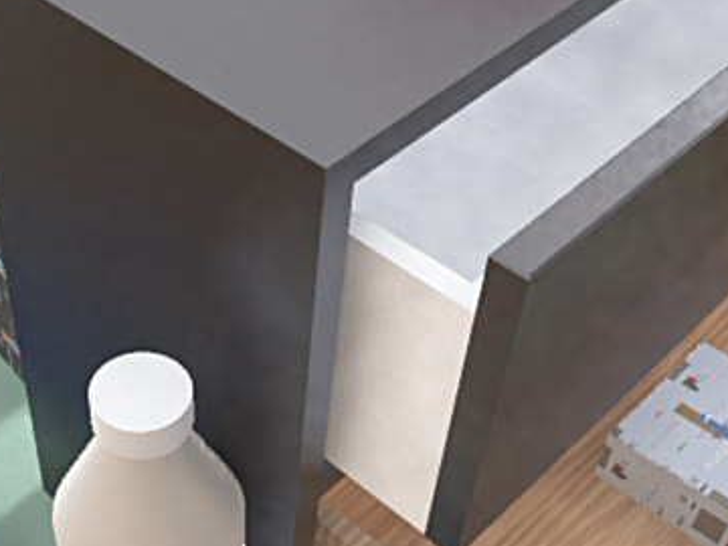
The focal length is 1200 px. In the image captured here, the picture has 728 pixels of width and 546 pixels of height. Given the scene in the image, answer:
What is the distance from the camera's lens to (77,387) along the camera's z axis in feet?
1.494

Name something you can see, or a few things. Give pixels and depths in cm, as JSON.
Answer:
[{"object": "bottle", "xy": [154, 542], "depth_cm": 35.4}, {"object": "box", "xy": [718, 451], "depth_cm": 54.4}]

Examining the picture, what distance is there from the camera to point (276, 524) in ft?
1.309

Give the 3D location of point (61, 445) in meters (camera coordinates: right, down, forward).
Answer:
(-0.129, 0.074, 0.500)

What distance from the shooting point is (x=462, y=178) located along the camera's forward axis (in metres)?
0.499

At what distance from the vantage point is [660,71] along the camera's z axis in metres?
0.564

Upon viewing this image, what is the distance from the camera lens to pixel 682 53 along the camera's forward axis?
22.66 inches

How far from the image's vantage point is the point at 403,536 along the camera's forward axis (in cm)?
53.1

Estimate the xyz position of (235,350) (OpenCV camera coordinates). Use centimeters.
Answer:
(-3.9, 2.3, 35.9)

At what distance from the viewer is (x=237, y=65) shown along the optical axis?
0.316 meters

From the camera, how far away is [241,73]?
0.313 meters
